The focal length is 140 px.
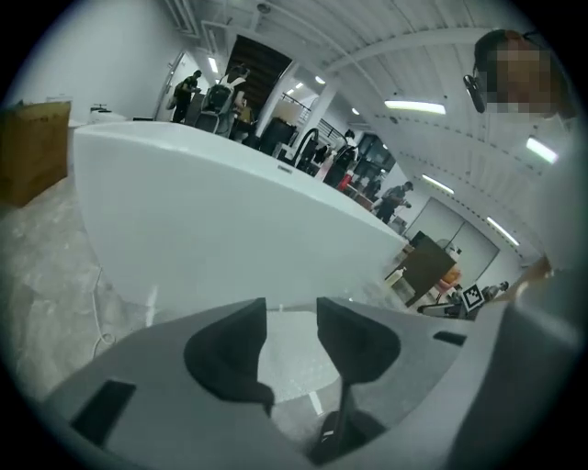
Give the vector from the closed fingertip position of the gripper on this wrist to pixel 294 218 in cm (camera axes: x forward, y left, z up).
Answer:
(29.1, 0.1, 9.5)

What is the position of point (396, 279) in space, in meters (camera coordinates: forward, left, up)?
(1.392, -1.252, -0.558)

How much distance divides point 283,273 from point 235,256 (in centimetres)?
21.0

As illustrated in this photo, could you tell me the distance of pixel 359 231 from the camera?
570 millimetres

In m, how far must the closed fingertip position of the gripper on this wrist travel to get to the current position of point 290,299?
0.65

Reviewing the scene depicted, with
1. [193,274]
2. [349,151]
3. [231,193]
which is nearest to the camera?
[231,193]

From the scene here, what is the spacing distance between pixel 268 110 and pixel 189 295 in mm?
3437

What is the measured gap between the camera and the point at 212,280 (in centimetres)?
41.8

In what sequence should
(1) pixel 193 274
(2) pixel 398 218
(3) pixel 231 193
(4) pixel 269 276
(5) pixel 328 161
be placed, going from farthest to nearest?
(2) pixel 398 218 → (5) pixel 328 161 → (4) pixel 269 276 → (1) pixel 193 274 → (3) pixel 231 193

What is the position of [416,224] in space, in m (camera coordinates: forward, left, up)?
(4.584, -5.122, 0.358)

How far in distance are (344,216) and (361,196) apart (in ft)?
15.48

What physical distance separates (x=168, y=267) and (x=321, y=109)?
3636 mm

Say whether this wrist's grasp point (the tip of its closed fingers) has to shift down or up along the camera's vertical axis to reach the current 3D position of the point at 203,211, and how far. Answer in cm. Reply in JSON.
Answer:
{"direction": "up", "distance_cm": 10.3}

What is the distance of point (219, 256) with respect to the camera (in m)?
0.38

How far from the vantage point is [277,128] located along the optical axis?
2624 millimetres

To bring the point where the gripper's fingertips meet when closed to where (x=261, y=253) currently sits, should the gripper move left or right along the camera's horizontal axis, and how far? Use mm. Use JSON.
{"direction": "left", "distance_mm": 105}

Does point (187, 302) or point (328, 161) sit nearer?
point (187, 302)

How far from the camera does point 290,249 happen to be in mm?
469

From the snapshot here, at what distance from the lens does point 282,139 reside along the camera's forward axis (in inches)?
109.09

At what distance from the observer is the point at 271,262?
473 mm

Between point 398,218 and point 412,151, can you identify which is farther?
point 398,218

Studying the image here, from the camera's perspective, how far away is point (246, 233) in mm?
368

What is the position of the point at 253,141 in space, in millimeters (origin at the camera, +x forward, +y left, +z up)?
(2574, 819, 1935)

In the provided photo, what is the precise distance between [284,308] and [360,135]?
31.318 feet

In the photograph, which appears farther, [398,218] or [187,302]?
[398,218]

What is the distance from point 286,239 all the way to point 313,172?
10.527ft

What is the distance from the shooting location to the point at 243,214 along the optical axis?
1.090 ft
